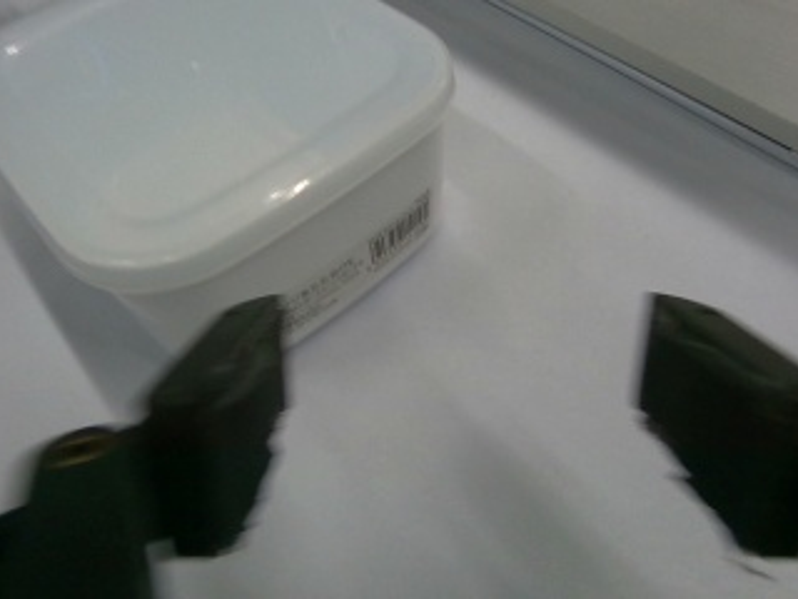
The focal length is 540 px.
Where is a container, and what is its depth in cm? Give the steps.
Pixel: (238, 175)
Opposite edges: (3, 173), (440, 173)
Apparent size = 440 - 3 = 437 px
Real size ≈ 11.5 cm
Distance from the camera = focal length · real size / apparent size = 540 · 11.5 / 437 = 14.2 cm
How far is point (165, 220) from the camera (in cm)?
12.3
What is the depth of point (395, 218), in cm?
16.7
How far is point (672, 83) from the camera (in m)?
0.224
